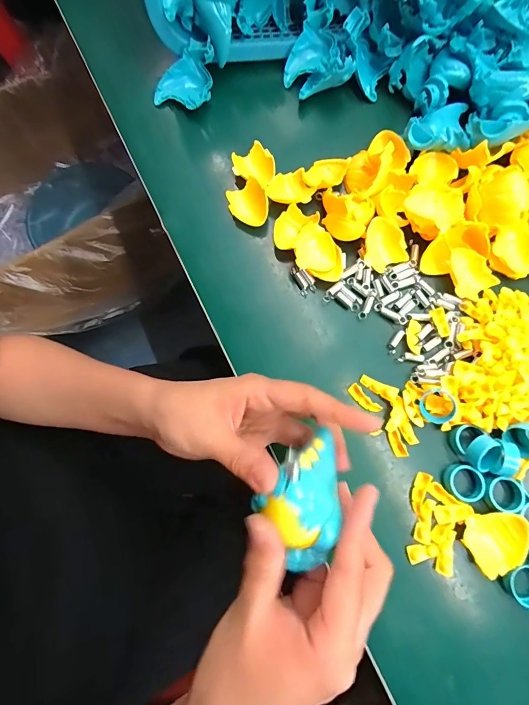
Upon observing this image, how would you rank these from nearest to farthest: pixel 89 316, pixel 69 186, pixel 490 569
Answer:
pixel 490 569 < pixel 89 316 < pixel 69 186

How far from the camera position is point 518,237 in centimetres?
30.1

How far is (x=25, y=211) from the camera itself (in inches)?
39.25

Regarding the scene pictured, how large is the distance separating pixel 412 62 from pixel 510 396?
0.332 meters

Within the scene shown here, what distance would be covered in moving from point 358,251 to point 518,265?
135mm

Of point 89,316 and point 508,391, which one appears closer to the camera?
point 508,391

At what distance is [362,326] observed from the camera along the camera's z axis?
31.7 cm

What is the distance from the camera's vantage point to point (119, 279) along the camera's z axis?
0.729 metres

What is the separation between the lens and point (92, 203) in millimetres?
984

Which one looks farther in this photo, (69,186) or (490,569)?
(69,186)

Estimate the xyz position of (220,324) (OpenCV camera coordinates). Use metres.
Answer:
(-0.041, -0.029, 0.332)

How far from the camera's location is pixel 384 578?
0.680ft

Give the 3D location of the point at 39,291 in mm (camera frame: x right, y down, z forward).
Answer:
(-450, -127, 712)

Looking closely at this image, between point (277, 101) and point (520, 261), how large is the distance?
1.030ft

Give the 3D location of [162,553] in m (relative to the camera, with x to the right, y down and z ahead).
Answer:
(-0.097, 0.187, 0.359)

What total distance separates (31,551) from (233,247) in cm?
32.2

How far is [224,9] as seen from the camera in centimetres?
32.7

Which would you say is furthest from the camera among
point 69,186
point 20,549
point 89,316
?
point 69,186

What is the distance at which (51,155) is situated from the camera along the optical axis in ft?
3.261

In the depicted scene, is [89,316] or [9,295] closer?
[9,295]

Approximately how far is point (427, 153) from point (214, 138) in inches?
9.28

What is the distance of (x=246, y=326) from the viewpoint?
32.8 cm

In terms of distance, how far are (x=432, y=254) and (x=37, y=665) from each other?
47.0 centimetres
